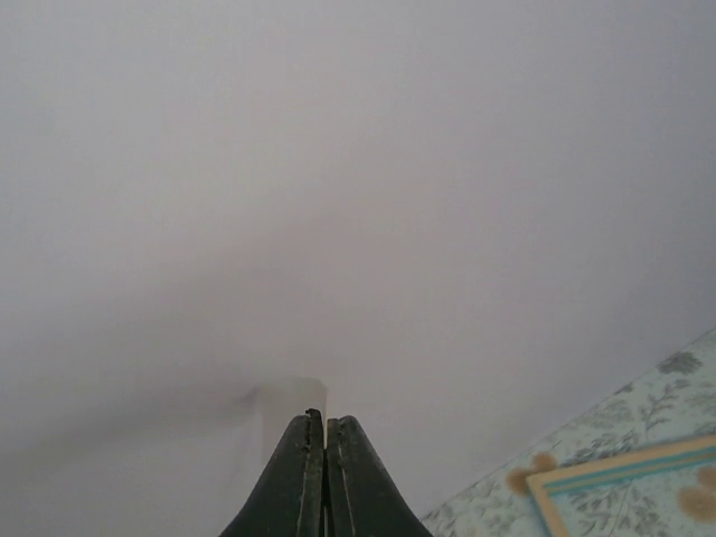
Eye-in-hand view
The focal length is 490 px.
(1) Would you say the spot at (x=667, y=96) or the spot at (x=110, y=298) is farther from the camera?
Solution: The spot at (x=667, y=96).
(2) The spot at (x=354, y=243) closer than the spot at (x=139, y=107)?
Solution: No.
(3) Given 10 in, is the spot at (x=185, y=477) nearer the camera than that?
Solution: No.
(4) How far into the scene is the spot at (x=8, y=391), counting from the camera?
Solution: 12.4 in.
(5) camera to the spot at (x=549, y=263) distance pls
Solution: 21.0 in.
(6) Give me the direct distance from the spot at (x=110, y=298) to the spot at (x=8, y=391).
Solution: 3.8 in.
